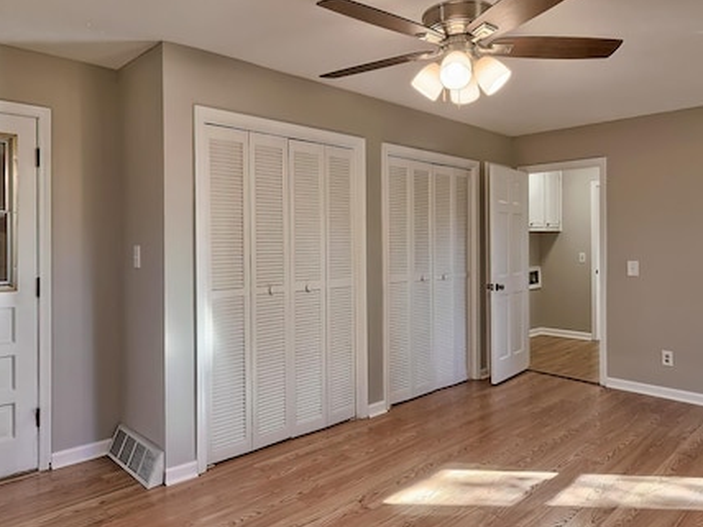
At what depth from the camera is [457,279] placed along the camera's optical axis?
14.7ft

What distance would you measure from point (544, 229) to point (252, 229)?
4.67 m

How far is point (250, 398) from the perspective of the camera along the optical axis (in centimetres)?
310

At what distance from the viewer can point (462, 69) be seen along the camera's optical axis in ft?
6.07

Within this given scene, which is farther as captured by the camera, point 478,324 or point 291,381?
point 478,324

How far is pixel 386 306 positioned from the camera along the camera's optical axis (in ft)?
12.6

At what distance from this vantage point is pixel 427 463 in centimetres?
294

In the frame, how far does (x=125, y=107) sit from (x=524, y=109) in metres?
2.89

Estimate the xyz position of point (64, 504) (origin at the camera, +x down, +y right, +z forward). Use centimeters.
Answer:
(119, -141, 257)

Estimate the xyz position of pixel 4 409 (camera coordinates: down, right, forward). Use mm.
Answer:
(801, -1896, 2868)

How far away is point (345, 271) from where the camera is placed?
3.59 m

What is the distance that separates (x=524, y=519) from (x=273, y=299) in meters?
1.83

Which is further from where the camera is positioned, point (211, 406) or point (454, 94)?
point (211, 406)

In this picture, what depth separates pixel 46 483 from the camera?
280 cm

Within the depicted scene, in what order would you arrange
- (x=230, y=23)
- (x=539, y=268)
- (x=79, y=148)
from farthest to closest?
(x=539, y=268) > (x=79, y=148) > (x=230, y=23)

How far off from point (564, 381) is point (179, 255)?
3577mm

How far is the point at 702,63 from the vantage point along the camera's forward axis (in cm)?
292

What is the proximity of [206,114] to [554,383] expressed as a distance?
145 inches

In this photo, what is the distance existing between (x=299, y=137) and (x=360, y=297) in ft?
3.92

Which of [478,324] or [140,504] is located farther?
[478,324]

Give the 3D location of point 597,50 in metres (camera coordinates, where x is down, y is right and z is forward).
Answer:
(-0.81, 0.93, 1.87)

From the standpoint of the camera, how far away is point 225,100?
2959 millimetres

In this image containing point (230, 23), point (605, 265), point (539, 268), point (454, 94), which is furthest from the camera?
point (539, 268)
